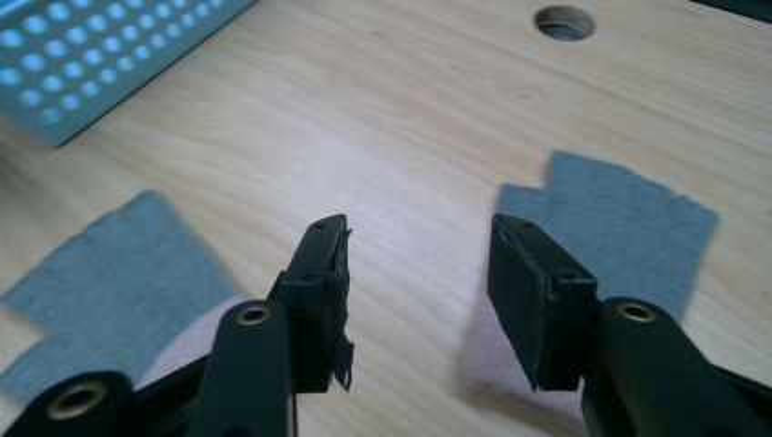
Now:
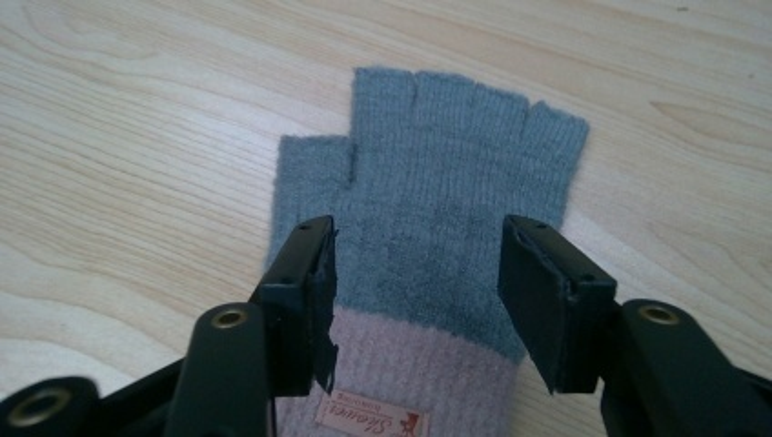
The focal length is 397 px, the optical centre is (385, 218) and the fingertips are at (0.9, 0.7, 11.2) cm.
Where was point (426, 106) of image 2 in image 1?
[602, 182]
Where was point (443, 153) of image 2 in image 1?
[612, 214]
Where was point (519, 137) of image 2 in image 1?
[666, 214]
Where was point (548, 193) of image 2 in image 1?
[686, 255]
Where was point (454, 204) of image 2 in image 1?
[621, 246]
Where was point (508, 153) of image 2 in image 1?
[658, 223]
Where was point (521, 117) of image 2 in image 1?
[668, 202]
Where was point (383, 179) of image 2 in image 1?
[571, 221]
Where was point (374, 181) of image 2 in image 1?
[565, 222]
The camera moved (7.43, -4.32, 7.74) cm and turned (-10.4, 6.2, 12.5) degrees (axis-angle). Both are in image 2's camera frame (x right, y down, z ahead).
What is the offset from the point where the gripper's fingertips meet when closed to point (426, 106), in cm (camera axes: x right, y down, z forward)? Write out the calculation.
Same point in image 1: (602, 182)
Lens distortion: small
Without the rotation = (602, 182) rotated by (10.4, -6.2, -12.5) degrees = (537, 70)
Parallax in x = 537 - 426 = 111 px
Pixels from centre = 537 - 385 = 152 px
Depth = (focal length · move right - pixels from centre · move ahead) / parallax = (397 · 7.43 - 152 · 7.74) / 111 = (2949.71 - 1176.48) / 111 = 1773.23 / 111 = 16.0 cm
Right of the camera = (x - centre x) · depth / focal length = (426 - 385) · 16.0 / 397 = 1.7 cm
Down from the camera = (y - centre y) · depth / focal length = (106 - 218) · 16.0 / 397 = -4.5 cm
From the fingertips = (right, down, depth) - fingertips = (1.7, -4.5, 16.0) - (0.9, 0.7, 11.2) = (0.8, -5.2, 4.8) cm
Would the fingertips close on that exact spot? no
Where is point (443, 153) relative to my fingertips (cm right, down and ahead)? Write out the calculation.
Same point in image 1: (612, 214)
Lens distortion: small
Without the rotation = (612, 214) rotated by (10.4, -6.2, -12.5) degrees = (550, 100)
Parallax in x = 550 - 443 = 107 px
Pixels from centre = 550 - 385 = 165 px
Depth = (focal length · move right - pixels from centre · move ahead) / parallax = (397 · 7.43 - 165 · 7.74) / 107 = (2949.71 - 1277.1) / 107 = 1672.61 / 107 = 15.6 cm
Right of the camera = (x - centre x) · depth / focal length = (443 - 385) · 15.6 / 397 = 2.3 cm
Down from the camera = (y - centre y) · depth / focal length = (153 - 218) · 15.6 / 397 = -2.6 cm
From the fingertips = (right, down, depth) - fingertips = (2.3, -2.6, 15.6) - (0.9, 0.7, 11.2) = (1.4, -3.3, 4.4) cm
Would the fingertips close on that exact spot? no
